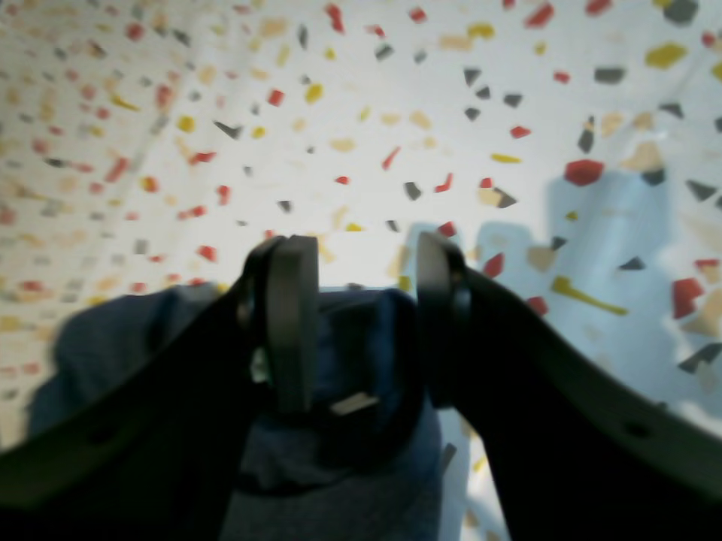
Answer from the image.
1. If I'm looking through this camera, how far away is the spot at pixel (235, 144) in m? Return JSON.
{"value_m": 0.250}
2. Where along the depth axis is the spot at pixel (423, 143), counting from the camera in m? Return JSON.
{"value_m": 0.209}
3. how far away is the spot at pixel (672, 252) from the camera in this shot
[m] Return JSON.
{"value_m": 0.164}
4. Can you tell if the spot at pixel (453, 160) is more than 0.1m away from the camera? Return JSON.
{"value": true}
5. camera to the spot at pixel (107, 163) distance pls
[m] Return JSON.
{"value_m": 0.287}
